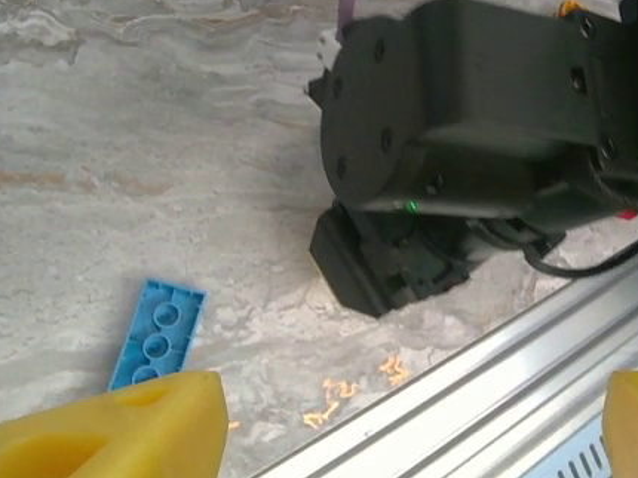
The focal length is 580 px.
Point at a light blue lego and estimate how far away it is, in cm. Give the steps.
Pixel: (166, 315)
Opposite edges: (130, 332), (188, 351)
Size in the image = √((188 - 130)² + (351 - 332)²) = 61 px
Physical size ≈ 3.0 cm
Distance = focal length × physical size / size in the image = 580 × 3.0 / 61 = 28.5 cm
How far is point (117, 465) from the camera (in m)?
0.062
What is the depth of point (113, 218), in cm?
31.7
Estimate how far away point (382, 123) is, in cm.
16.2
